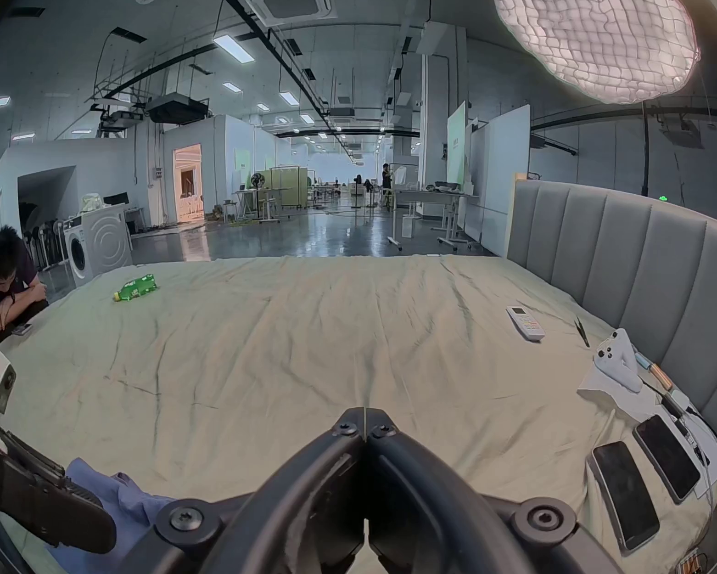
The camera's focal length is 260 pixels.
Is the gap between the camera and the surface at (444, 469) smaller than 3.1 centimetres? no
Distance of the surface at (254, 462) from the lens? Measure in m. 0.236
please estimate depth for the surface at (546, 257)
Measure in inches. 29.3
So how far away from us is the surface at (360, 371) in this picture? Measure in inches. 15.5
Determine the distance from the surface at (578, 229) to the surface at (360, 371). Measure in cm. 73.7
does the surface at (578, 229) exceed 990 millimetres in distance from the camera no
